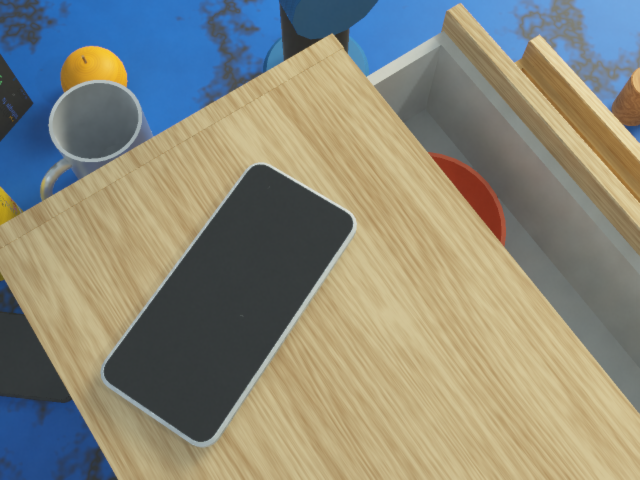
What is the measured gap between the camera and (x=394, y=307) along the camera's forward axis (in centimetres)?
43.1

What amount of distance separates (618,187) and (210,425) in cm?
27.5

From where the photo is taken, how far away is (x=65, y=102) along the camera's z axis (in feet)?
2.14

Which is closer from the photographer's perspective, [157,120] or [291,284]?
[291,284]

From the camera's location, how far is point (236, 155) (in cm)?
46.3

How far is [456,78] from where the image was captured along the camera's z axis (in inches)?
21.18

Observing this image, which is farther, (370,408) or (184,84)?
(184,84)

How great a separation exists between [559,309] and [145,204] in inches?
11.66

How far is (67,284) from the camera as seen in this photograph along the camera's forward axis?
43.5cm

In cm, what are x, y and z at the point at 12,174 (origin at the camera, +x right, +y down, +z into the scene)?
(-29.1, -6.2, 74.5)

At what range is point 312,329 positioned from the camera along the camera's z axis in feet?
1.40

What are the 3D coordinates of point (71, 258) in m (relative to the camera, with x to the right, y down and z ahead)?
(-0.139, 0.010, 0.441)

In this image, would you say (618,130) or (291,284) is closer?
(291,284)

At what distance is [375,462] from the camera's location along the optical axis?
402 mm

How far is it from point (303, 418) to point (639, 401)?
256 mm

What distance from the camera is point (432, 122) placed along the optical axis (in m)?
0.61
